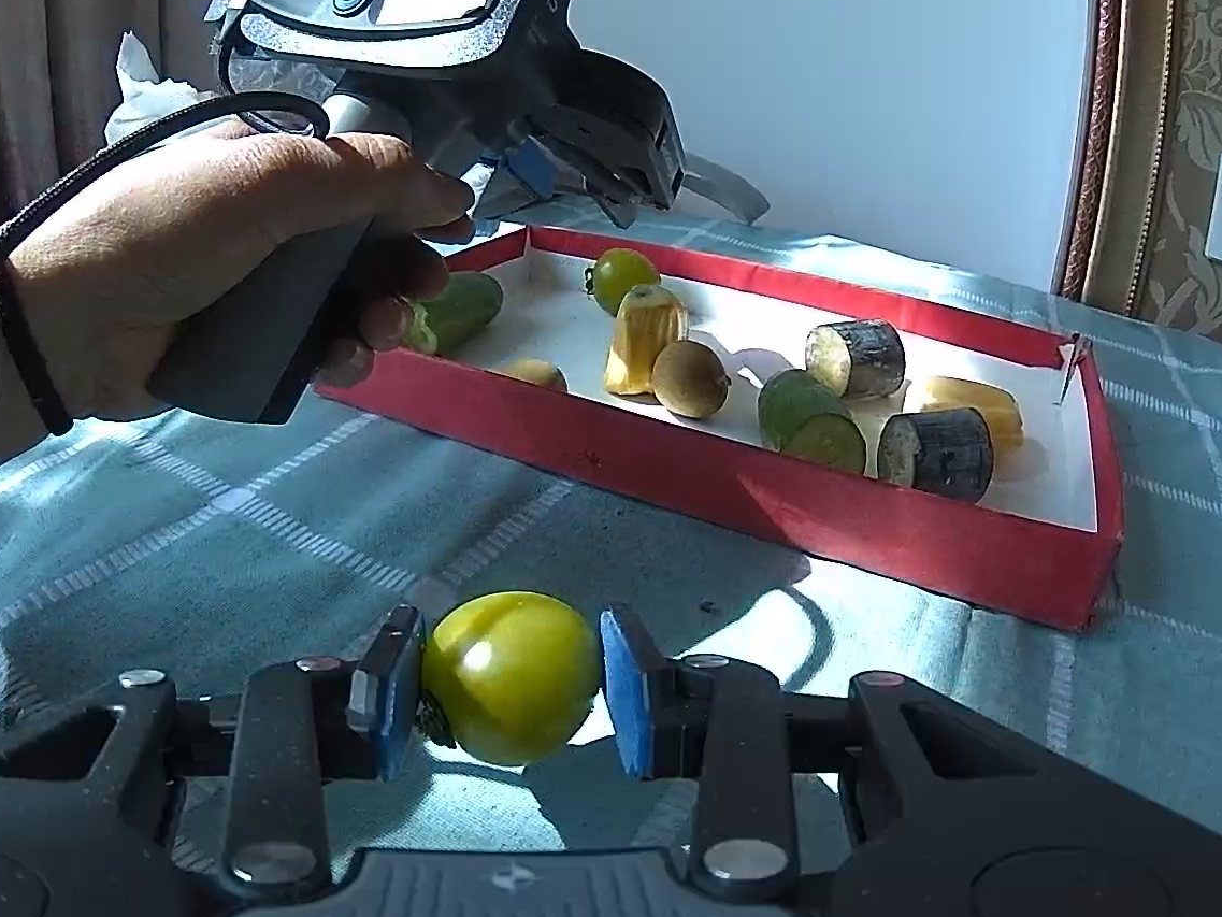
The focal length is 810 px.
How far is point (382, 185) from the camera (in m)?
0.188
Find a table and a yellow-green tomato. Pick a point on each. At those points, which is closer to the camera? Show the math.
Table: at (1164, 686), depth ≈ 17.4 cm
Yellow-green tomato: at (511, 677), depth ≈ 11.6 cm
Depths: 11.6 < 17.4
Closer to the camera: yellow-green tomato
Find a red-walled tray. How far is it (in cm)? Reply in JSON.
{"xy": [928, 535], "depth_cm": 21.2}
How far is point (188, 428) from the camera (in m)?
0.314
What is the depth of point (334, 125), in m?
0.199
